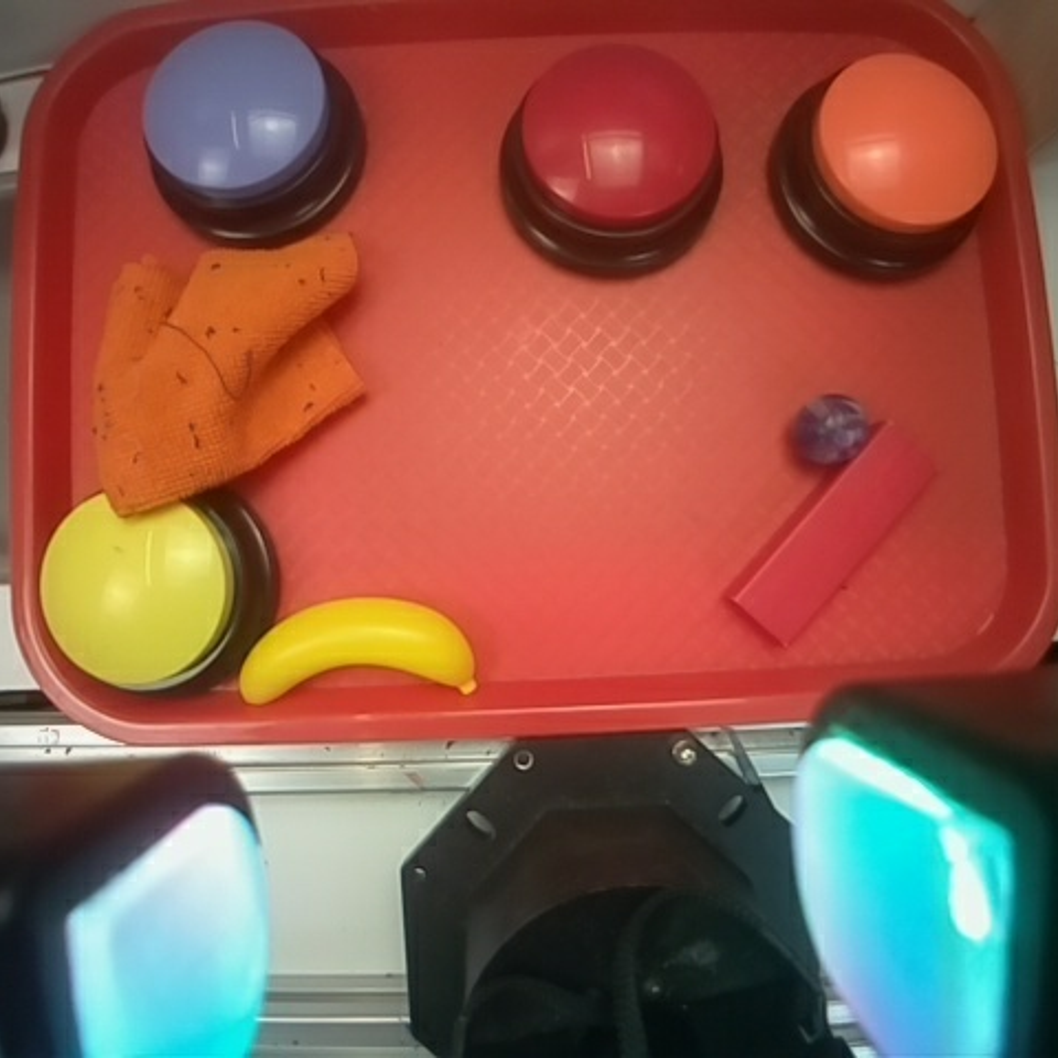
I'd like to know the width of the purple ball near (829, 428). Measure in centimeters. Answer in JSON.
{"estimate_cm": 2.9}

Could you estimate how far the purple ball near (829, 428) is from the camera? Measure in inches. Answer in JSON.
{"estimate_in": 10.2}

